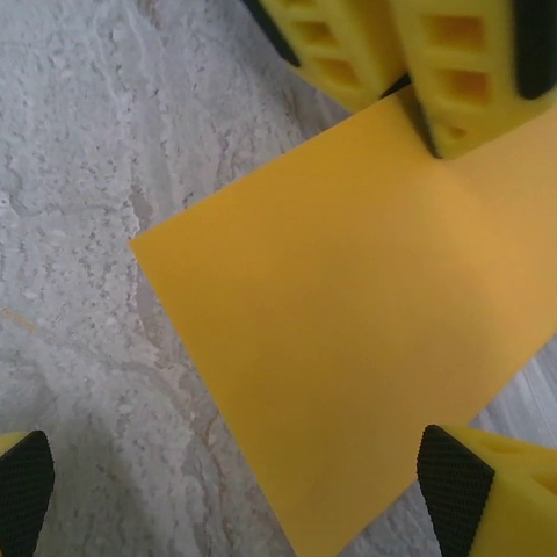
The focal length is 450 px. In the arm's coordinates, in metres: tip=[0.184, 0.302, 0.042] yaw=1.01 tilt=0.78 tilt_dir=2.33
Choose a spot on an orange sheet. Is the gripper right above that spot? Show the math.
Orange sheet: at (359, 293)
Going straight down, the gripper lands at: (210, 445)
Offset right in the picture ≈ 0.029 m
Offset up in the picture ≈ 0.034 m
Picture right, in the arm's axes = (cos(yaw), sin(yaw)) = (cos(1.01), sin(1.01)) = (0.532, 0.847)
Picture up, in the arm's axes = (-sin(yaw), cos(yaw)) = (-0.847, 0.532)
Move = offset right × picture right + offset up × picture up = 0.029 × (0.532, 0.847) + 0.034 × (-0.847, 0.532) = (-0.013, 0.043) m
Target = tip + move = (0.184, 0.302) + (-0.013, 0.043) = (0.171, 0.345) m
Length of the move = √((-0.013)² + 0.043²) = 0.045 m
Lined up (within 0.02 m)? 0.045 ≥ 0.02, so no
